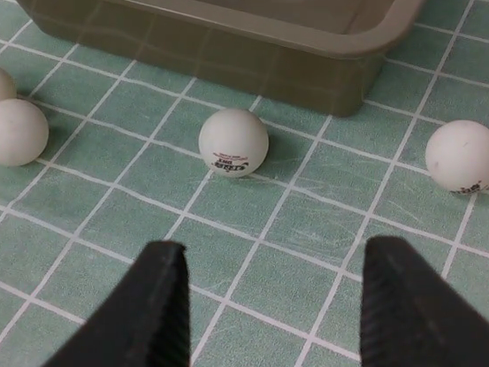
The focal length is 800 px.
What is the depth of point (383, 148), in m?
0.474
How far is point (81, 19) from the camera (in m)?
0.522
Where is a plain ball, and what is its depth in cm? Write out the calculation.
Position in the image: (462, 149)
Opposite edges: (464, 120), (464, 193)
Span in the image = 193 − 120 = 73 px
True span ≈ 3.9 cm
Depth = focal length × true span ÷ span in the image = 800 × 3.9 ÷ 73 = 42.7 cm
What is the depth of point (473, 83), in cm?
50.3
